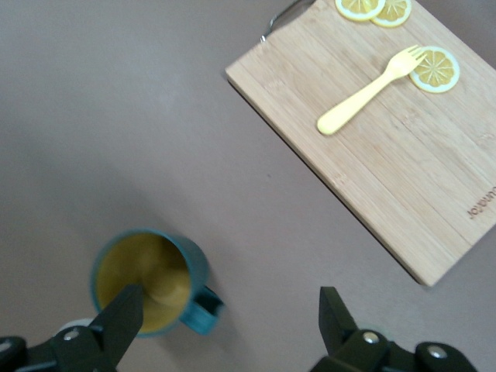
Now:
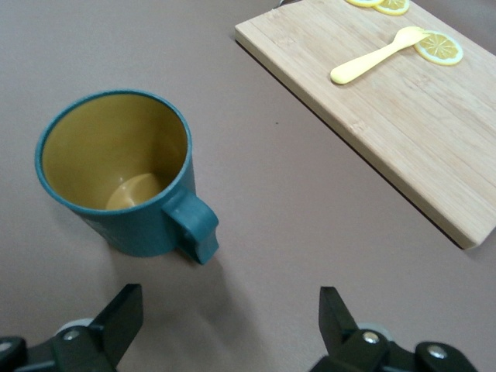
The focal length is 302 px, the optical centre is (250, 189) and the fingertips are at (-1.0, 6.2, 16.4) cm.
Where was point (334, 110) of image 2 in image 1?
[319, 164]
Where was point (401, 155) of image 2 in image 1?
[377, 207]
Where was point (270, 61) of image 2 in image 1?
[260, 110]
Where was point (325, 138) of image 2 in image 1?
[311, 187]
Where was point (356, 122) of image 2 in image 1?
[338, 175]
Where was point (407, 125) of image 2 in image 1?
[386, 174]
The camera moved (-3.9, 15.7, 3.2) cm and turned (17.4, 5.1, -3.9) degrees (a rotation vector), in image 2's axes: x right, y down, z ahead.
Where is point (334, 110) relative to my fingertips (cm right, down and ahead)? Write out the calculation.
Match in image 1: (319, 164)
Lens distortion: small
Without the rotation = (319, 164) rotated by (-17.4, -5.1, 3.9) degrees = (291, 260)
Shift in y = 260 - 110 = 150 px
Pixels from centre = 260 - 189 = 71 px
Depth = (focal length * move down - pixels from centre * move ahead) / shift = (302 * 15.7 - 71 * 3.2) / 150 = (4741.4 - 227.2) / 150 = 4514.2 / 150 = 30.1 cm
Right of the camera = (x - centre x) * depth / focal length = (334 - 250) * 30.1 / 302 = 8.4 cm
Down from the camera = (y - centre y) * depth / focal length = (110 - 189) * 30.1 / 302 = -7.9 cm
From the fingertips = (right, down, depth) - fingertips = (8.4, -7.9, 30.1) - (-1.0, 6.2, 16.4) = (9.4, -14.1, 13.7) cm
Is that point where the fingertips would close? no
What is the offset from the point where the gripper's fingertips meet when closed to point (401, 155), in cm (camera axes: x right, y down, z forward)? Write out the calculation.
Match in image 1: (377, 207)
Lens distortion: small
Without the rotation = (377, 207) rotated by (-17.4, -5.1, 3.9) degrees = (349, 310)
Shift in y = 310 - 155 = 155 px
Pixels from centre = 310 - 189 = 121 px
Depth = (focal length * move down - pixels from centre * move ahead) / shift = (302 * 15.7 - 121 * 3.2) / 155 = (4741.4 - 387.2) / 155 = 4354.2 / 155 = 28.1 cm
Right of the camera: about 14.2 cm
Down from the camera: about -3.2 cm
From the fingertips = (right, down, depth) - fingertips = (14.2, -3.2, 28.1) - (-1.0, 6.2, 16.4) = (15.2, -9.4, 11.7) cm
Is that point where the fingertips would close? no
